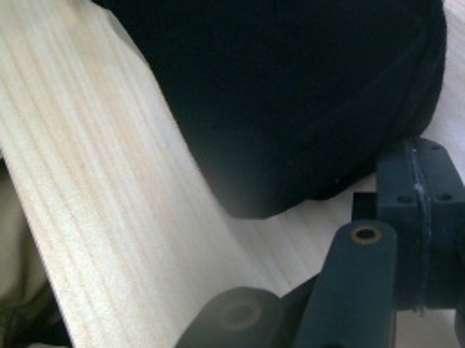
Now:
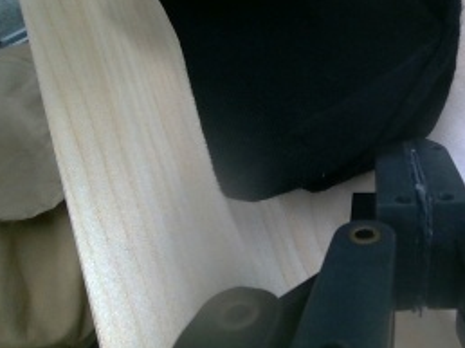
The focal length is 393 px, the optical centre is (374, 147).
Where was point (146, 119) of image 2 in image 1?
[54, 27]
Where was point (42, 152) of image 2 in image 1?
out of view
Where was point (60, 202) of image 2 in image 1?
out of view
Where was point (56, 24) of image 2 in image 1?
out of view
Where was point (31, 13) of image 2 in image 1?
out of view
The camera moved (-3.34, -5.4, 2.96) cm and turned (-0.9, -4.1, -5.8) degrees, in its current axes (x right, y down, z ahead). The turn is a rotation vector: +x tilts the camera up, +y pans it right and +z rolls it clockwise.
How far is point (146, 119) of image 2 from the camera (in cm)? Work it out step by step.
In image 1: (54, 27)
Lens distortion: small
Corrected for the turn = (54, 27) rotated by (0.9, 4.1, 5.8) degrees = (110, -2)
Parallax in y = -2 - 119 = -121 px
Pixels from centre = -2 - 147 = -149 px
Depth = (focal length · move down - pixels from centre · move ahead) / parallax = (393 · (-5.4) - (-149) · 2.96) / (-121) = (-2122.2 - (-441.04)) / (-121) = -1681.16 / (-121) = 13.9 cm
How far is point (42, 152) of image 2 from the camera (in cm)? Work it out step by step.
In image 1: out of view, so can't triangulate
Estimated depth ≈ 26.9 cm
